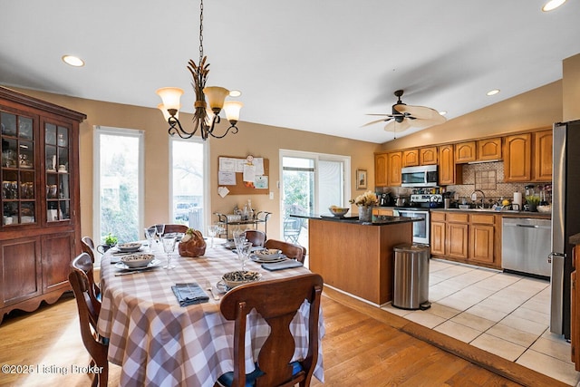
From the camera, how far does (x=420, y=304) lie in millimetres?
2963

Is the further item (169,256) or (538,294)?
(538,294)

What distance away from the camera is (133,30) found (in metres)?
2.38

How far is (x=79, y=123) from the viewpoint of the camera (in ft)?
10.7

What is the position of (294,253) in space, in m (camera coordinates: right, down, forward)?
(0.04, 0.42, 2.02)

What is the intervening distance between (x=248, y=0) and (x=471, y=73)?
305cm

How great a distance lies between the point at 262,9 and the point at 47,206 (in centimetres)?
290

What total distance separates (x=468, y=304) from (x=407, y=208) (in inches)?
98.8

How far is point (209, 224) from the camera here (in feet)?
13.6

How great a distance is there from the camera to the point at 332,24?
2.45 metres

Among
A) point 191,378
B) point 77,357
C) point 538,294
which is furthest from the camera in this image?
point 538,294

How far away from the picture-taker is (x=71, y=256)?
3178 millimetres

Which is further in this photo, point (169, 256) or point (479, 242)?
point (479, 242)

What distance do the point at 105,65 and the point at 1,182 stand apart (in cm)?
143

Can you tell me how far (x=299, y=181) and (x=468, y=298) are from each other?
3.16 meters

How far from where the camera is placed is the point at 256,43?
2645mm

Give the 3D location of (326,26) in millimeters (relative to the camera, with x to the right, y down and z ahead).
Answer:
(319, -1450, 2475)

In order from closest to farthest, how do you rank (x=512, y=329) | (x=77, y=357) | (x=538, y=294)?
(x=77, y=357)
(x=512, y=329)
(x=538, y=294)

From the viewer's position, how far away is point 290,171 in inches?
206

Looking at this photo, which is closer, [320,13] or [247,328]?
[247,328]

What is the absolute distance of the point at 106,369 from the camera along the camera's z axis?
1497 millimetres

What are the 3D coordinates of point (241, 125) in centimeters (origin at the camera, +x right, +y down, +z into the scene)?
(-77, -109, 455)

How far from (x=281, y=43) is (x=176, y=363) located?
2626 mm
